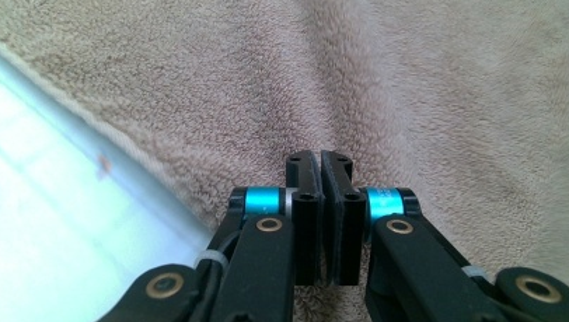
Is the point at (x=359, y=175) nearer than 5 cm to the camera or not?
Nope.

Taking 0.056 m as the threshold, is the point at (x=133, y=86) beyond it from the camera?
Yep.

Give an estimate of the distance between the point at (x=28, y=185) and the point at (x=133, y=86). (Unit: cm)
Around 5 cm.

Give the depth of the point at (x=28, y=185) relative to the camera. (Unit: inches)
Around 5 in.

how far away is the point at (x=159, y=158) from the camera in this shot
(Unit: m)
Around 0.10 m.

